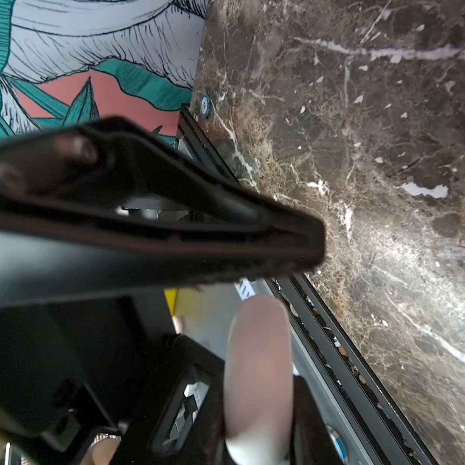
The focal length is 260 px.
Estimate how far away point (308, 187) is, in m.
0.284
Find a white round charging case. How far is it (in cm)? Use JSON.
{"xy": [257, 362], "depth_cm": 7.3}
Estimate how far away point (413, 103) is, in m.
0.192
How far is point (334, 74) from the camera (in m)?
0.246
